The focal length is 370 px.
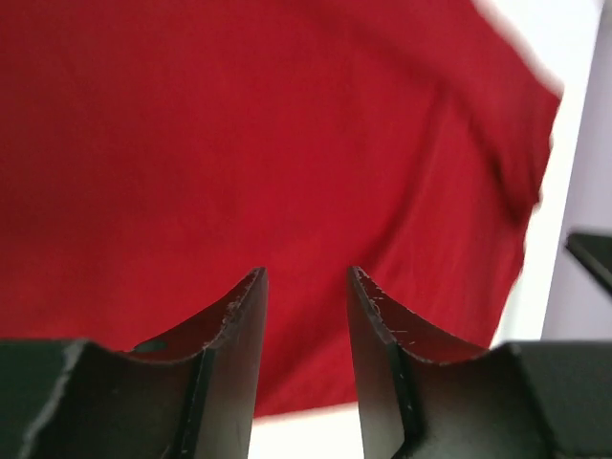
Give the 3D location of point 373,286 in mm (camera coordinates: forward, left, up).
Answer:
(123, -21, -18)

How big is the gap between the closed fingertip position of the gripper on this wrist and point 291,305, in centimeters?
9.8

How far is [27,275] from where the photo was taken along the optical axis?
146 mm

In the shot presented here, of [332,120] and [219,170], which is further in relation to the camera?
[332,120]

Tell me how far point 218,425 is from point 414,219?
28.2 cm

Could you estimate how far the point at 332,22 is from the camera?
0.228m

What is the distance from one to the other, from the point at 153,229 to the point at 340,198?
12.8 cm

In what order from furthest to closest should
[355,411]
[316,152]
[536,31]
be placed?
[536,31], [355,411], [316,152]

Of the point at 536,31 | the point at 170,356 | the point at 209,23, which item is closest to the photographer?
the point at 170,356

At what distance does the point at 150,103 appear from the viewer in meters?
0.167

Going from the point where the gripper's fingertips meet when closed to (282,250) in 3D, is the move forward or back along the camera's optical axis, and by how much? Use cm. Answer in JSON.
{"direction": "forward", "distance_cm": 8.2}

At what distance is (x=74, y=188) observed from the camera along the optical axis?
15.2 centimetres

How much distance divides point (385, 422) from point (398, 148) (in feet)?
0.816

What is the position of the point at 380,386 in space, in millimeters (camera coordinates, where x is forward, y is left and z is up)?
(80, -15, -33)

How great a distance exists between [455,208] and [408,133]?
0.118 metres

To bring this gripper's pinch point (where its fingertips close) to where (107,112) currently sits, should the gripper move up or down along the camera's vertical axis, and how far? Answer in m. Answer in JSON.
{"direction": "up", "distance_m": 0.068}

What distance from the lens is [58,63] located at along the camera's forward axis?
142mm

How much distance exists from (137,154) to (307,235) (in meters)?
0.114

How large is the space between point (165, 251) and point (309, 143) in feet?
0.355

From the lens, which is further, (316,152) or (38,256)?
(316,152)

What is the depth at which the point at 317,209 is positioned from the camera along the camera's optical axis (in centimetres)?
24.6

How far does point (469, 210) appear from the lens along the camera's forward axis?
40.0 centimetres

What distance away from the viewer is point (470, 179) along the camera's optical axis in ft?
1.280

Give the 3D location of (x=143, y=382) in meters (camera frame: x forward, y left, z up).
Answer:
(0.046, 0.021, -0.019)

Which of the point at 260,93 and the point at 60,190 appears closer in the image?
the point at 60,190

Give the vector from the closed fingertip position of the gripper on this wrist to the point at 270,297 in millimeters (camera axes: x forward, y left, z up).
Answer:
(81, 22, -23)

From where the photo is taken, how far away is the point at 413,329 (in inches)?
3.38
